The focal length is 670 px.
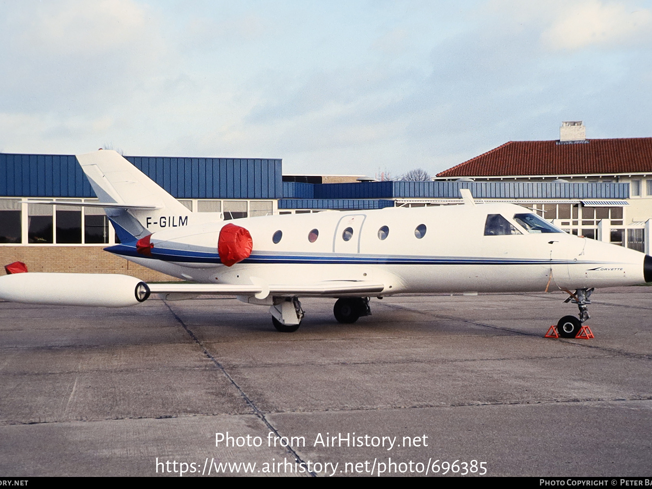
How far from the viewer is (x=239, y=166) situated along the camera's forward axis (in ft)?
102

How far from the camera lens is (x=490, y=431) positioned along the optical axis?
22.0 feet

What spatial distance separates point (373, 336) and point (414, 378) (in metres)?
4.38

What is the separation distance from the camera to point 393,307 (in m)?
20.4

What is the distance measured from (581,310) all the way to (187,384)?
26.1 feet

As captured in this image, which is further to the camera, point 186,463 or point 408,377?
point 408,377

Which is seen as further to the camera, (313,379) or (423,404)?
(313,379)

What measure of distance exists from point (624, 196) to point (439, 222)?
28.7 m

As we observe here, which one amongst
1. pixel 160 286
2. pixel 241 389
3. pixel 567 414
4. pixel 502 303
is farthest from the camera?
pixel 502 303

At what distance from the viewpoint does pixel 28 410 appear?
7.64 meters

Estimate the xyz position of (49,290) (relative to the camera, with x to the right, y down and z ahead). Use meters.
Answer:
(-4.67, 0.77, 11.33)

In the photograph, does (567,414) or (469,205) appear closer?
(567,414)

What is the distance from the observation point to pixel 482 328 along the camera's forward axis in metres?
14.9

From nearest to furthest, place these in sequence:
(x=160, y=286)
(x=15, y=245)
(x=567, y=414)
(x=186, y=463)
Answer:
(x=186, y=463)
(x=567, y=414)
(x=160, y=286)
(x=15, y=245)

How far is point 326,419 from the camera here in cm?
720

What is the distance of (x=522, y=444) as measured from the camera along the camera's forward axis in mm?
6243

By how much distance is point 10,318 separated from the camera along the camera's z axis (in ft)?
56.4

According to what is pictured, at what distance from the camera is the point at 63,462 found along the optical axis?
18.8 ft

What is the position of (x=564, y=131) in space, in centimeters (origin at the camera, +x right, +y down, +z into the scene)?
(1915, -904, 5398)

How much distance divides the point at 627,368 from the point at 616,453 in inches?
175

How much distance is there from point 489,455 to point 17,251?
27.5 meters

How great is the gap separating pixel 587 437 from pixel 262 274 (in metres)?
9.73

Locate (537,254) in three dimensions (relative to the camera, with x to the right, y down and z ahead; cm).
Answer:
(407, 19, 1299)
